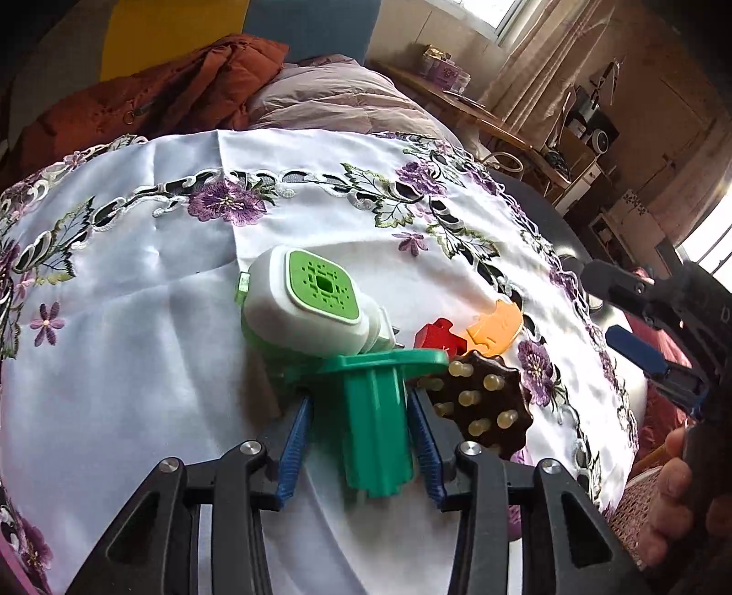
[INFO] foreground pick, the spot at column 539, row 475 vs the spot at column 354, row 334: The spot at column 539, row 475
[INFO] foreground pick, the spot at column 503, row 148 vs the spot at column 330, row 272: The spot at column 330, row 272
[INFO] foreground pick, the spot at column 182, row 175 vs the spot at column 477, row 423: The spot at column 477, row 423
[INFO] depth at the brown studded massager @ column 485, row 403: 12 centimeters
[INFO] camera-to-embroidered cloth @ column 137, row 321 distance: 12 centimeters
